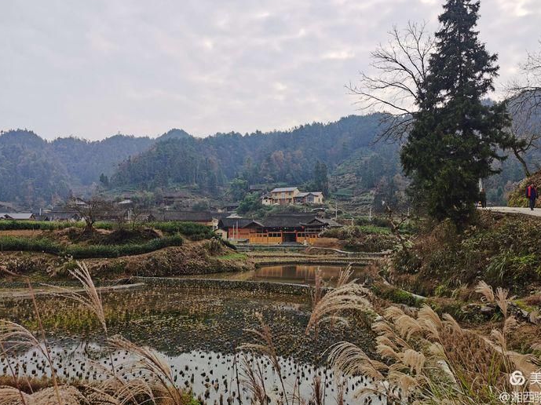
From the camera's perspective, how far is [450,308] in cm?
857

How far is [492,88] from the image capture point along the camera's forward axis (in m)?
15.1

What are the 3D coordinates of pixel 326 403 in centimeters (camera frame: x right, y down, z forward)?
(95, 343, 583)

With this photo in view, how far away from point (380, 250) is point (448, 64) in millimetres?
27556

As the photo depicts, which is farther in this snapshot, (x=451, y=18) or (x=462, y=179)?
(x=451, y=18)

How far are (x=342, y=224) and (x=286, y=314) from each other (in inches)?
1647

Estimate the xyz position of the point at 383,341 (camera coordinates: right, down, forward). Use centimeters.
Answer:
(131, 161, 397)

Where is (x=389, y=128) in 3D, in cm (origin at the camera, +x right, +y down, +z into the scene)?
(576, -359, 1677)

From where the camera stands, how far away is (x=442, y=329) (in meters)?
4.45

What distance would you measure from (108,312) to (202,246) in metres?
15.0

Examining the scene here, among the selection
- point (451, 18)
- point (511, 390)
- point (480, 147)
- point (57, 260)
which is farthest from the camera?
point (57, 260)

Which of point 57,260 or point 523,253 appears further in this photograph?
point 57,260

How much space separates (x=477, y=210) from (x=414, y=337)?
9852mm

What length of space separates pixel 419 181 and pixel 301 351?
1328 cm

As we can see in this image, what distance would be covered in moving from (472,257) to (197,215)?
47.4 m

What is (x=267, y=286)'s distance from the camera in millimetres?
18055

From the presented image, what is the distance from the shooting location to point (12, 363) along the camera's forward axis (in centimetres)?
767

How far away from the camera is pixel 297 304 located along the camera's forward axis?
585 inches

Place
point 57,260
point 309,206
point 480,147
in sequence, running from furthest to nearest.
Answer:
point 309,206 → point 57,260 → point 480,147

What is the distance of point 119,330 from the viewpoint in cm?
1054

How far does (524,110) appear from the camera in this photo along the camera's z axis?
18.3 metres

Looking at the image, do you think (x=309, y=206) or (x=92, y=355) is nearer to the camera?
(x=92, y=355)

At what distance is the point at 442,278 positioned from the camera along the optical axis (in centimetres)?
1173
